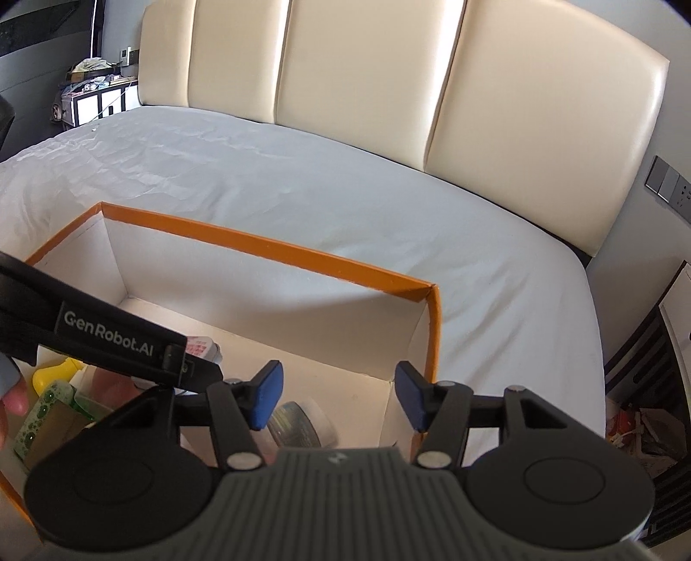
**Question:** I wonder if the surface at (163, 212) is further away from the camera than the cream headboard at (367, 77).
1) Yes 2) No
**Answer:** 2)

**Question:** If I'm looking through this camera, how far away is the surface at (461, 177)?
1) 679 millimeters 2) 224 millimeters 3) 391 millimeters 4) 129 millimeters
**Answer:** 1)

**Question:** Estimate the distance between the camera and the surface at (417, 282).
1) 325 millimeters 2) 200 millimeters
**Answer:** 2)

